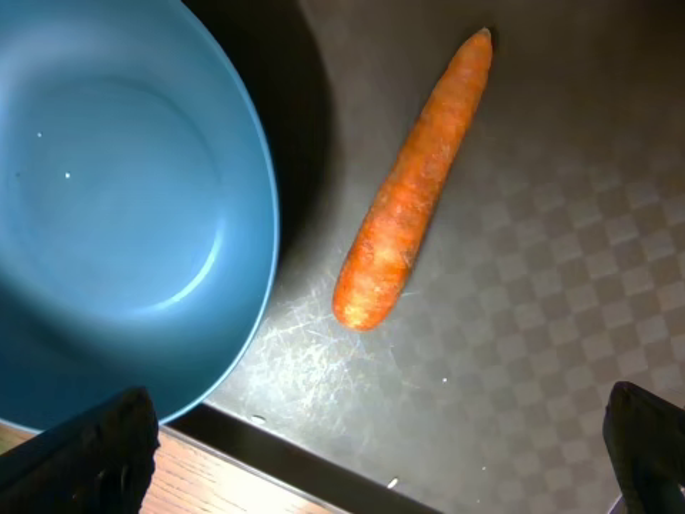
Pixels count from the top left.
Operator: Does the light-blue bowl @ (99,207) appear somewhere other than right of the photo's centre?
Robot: yes
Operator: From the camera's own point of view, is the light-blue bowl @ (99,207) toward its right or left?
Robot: left
